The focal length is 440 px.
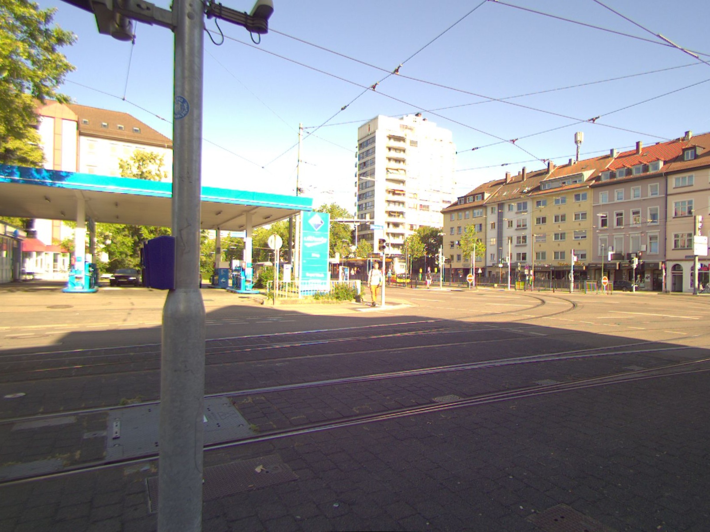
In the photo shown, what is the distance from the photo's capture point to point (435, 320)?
11917 millimetres

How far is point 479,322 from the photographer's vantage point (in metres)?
11.3

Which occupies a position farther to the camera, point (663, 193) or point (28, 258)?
point (663, 193)

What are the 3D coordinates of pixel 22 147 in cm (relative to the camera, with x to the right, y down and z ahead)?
(-3319, -1140, 4531)

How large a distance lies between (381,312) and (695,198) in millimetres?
54015

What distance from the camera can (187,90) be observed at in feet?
5.41

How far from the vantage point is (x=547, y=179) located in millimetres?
69115

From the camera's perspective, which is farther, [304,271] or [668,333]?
[304,271]

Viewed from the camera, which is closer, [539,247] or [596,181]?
[596,181]

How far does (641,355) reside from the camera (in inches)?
280

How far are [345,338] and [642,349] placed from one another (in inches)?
218

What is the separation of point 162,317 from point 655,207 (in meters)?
60.6

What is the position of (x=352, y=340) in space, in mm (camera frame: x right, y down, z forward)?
(-50, 1362, 8286)

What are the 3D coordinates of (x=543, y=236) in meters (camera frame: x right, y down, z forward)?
(30.39, -4.46, 69.17)

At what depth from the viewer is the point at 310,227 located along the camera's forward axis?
19971mm

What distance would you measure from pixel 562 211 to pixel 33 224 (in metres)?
70.9

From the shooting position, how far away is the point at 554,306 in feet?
55.9

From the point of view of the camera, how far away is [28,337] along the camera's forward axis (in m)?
8.90

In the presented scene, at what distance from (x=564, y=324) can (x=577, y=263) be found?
57800 millimetres

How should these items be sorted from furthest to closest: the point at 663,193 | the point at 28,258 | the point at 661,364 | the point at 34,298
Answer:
the point at 663,193 → the point at 28,258 → the point at 34,298 → the point at 661,364

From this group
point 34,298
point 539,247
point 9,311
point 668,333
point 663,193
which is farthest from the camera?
point 539,247

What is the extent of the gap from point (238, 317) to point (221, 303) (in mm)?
3936

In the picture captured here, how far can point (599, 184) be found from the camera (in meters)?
60.8
